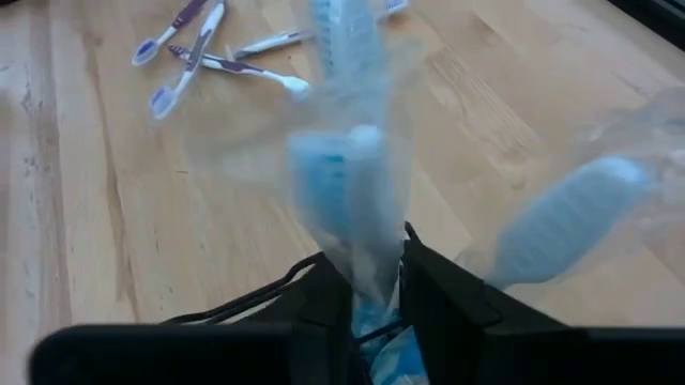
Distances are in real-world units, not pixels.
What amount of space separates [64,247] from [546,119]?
401 millimetres

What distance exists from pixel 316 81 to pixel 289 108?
36 mm

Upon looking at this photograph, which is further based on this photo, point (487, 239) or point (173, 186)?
point (173, 186)

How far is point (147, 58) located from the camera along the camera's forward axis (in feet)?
1.211

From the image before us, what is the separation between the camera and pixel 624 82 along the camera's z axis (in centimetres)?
28.6

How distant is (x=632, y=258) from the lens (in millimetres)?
222

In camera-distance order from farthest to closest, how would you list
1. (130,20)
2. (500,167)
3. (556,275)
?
(130,20) → (500,167) → (556,275)

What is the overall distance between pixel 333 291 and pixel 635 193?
0.877 ft

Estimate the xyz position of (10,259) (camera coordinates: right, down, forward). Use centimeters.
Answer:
(-26.7, 5.3, 27.3)

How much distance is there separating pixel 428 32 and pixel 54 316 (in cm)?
39.6

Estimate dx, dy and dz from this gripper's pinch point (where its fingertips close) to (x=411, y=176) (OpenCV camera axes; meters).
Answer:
(0.041, -0.031, 0.158)

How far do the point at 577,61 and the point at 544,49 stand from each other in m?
0.030

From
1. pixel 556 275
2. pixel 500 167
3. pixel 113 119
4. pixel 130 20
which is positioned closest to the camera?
pixel 556 275

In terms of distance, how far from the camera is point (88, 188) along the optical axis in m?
0.297

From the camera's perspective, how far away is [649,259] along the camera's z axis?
221 millimetres

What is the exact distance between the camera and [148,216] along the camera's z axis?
27.8cm

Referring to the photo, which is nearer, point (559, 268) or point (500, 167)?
point (559, 268)

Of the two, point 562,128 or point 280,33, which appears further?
point 280,33

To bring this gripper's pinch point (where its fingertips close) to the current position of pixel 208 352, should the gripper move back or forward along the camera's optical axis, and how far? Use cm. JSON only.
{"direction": "back", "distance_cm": 7.5}

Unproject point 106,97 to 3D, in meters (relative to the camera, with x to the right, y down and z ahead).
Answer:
(-0.242, -0.098, 0.348)

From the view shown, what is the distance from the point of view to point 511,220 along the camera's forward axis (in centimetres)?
24.3

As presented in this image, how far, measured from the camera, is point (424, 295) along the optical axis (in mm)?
82

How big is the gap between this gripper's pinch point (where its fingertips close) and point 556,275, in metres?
0.173

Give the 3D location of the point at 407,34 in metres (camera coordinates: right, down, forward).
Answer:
(0.063, -0.158, 0.342)

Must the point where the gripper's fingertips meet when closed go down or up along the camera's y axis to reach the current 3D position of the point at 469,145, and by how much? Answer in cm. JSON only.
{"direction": "up", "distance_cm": 5.6}

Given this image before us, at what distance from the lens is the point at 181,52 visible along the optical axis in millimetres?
367

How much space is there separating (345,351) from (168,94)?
343mm
